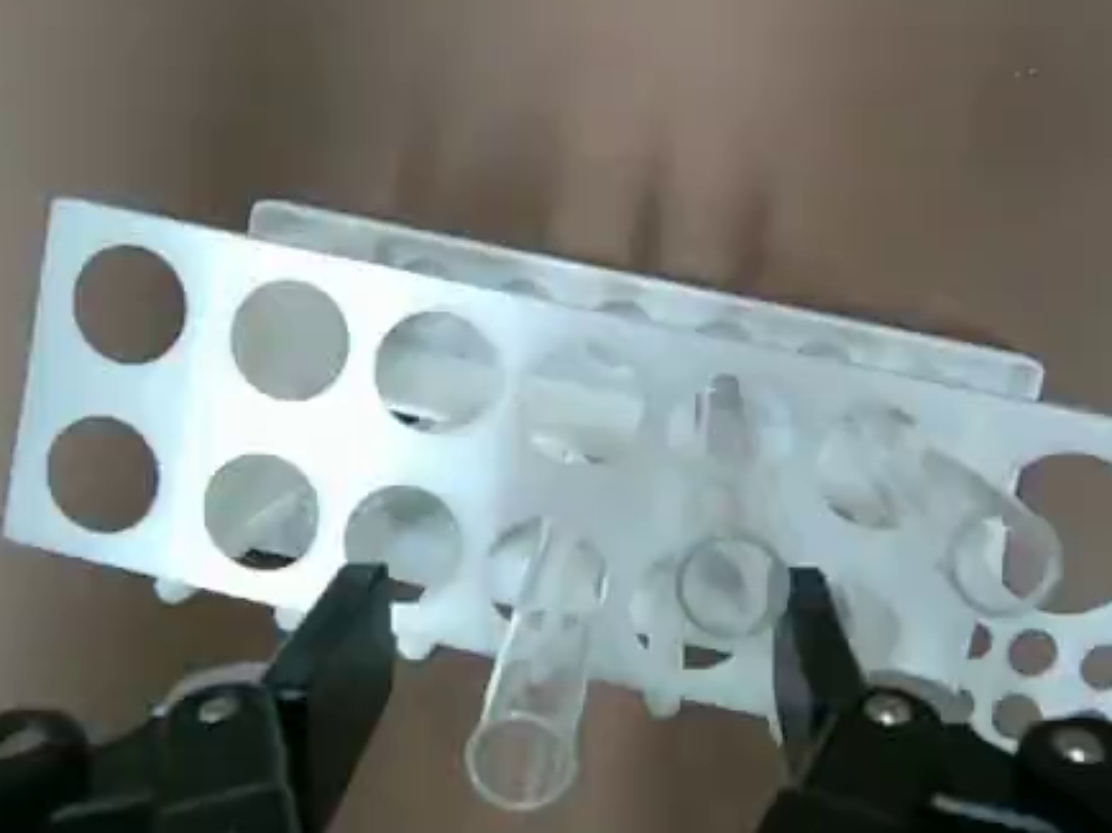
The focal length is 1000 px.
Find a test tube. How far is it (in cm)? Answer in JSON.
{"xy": [522, 744], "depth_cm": 14.4}
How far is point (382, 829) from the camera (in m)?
0.295
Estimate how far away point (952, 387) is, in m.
0.185
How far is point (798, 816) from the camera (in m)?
0.081
